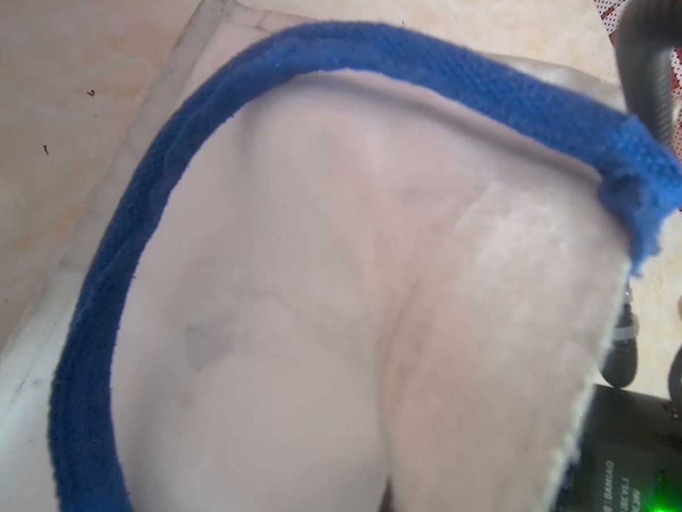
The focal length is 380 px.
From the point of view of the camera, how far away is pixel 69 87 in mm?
322

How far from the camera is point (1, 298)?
0.290m

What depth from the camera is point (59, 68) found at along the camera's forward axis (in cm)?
32.2

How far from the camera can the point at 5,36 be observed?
31.8cm

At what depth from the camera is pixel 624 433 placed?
0.454 feet

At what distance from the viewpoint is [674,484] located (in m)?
0.123

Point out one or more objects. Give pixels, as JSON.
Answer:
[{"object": "blue handle", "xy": [403, 56]}]

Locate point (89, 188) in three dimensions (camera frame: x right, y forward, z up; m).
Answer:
(-0.173, 0.312, 0.046)

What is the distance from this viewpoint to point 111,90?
1.076ft

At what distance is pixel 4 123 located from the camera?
308 mm

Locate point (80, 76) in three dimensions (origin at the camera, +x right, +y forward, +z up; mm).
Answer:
(-188, 325, 126)

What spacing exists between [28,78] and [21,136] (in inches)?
1.66
